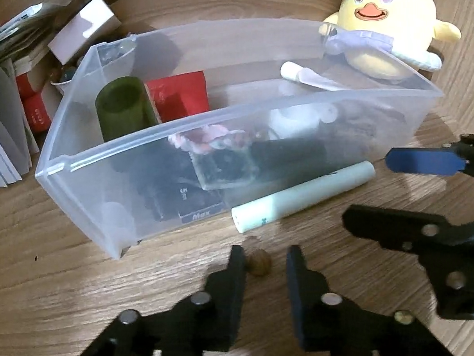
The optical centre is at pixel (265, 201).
**I need the 3D location of the small brown ball in the camera's coordinate frame (x right, y up, z backward). What is it in cm?**
(-0.4, -3.9, -12.7)

**Compute the position of the pale green tube relative to the camera in cm. Axis convention: x right, y up, z backward.**
(2.1, -0.1, -14.4)

